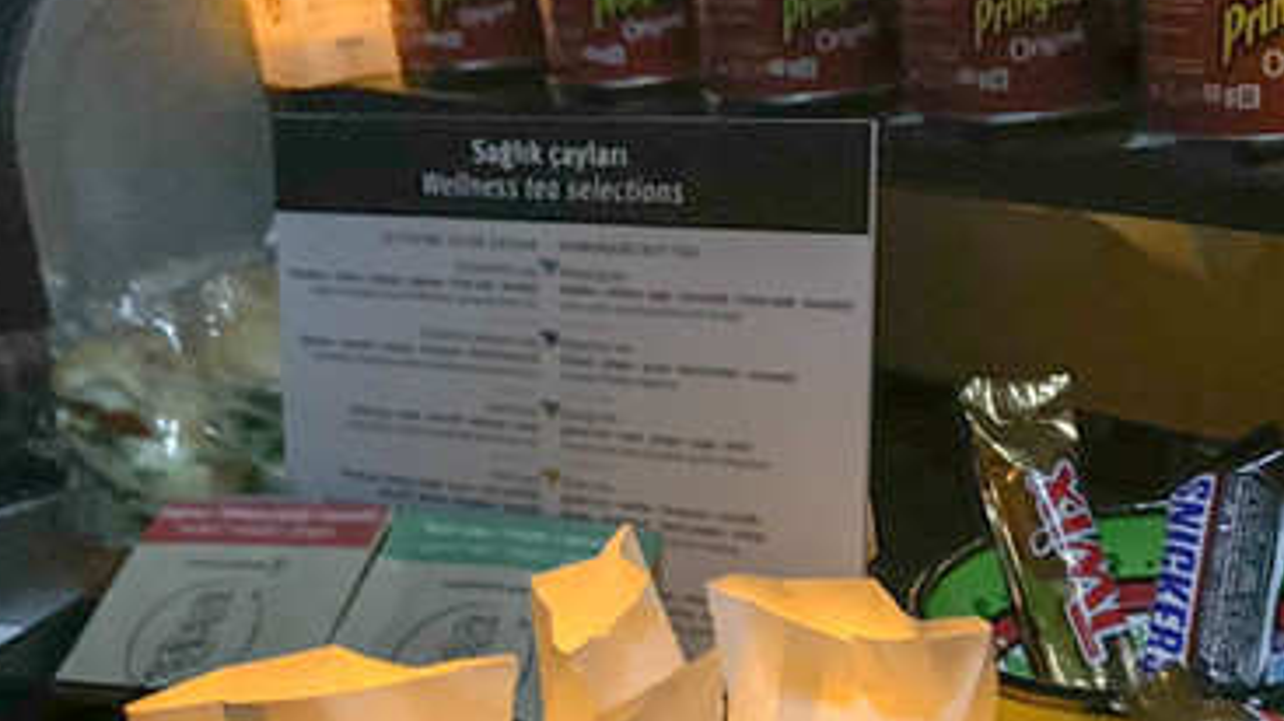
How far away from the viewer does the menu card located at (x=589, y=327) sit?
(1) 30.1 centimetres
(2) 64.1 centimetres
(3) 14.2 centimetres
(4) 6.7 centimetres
(2) 64.1 centimetres
